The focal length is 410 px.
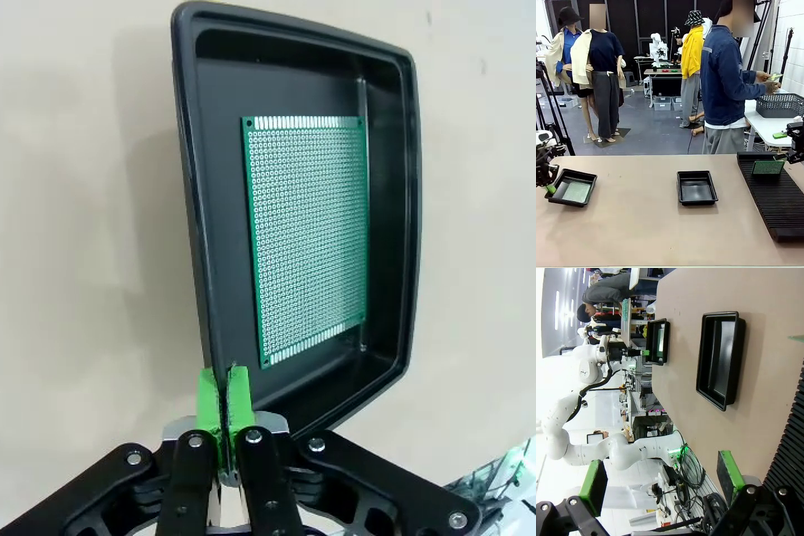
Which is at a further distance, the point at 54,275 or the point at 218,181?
the point at 54,275

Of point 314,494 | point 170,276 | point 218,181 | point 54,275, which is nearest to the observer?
point 314,494

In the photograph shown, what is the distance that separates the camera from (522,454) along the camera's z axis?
0.717 m

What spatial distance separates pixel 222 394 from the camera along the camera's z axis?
13.7cm

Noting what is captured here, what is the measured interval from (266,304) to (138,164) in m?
0.086

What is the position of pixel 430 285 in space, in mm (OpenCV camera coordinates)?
(113, 12, 266)

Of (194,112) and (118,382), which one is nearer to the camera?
(194,112)

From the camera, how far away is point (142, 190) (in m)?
0.179

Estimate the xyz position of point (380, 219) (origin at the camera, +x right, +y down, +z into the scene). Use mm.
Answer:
(56, -24, 195)

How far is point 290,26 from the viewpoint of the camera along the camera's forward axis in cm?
12.4

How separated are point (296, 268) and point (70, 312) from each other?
11.2 cm

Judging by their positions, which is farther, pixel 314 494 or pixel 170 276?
pixel 170 276

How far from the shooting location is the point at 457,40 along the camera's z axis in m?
0.218

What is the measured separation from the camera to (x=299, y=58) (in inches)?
5.80

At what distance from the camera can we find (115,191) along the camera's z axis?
0.570 feet

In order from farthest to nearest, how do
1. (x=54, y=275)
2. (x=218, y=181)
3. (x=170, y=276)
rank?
1. (x=170, y=276)
2. (x=54, y=275)
3. (x=218, y=181)

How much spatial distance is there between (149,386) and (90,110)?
14.6 cm

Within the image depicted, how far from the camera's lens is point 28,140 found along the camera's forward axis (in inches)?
5.96

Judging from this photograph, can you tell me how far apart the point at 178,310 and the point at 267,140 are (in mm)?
99

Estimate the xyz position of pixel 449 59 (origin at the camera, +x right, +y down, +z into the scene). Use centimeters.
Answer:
(12.0, -13.4, 22.0)

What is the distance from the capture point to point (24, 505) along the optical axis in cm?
20.2

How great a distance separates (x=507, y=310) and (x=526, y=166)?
0.413ft

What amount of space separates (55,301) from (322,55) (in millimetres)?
165
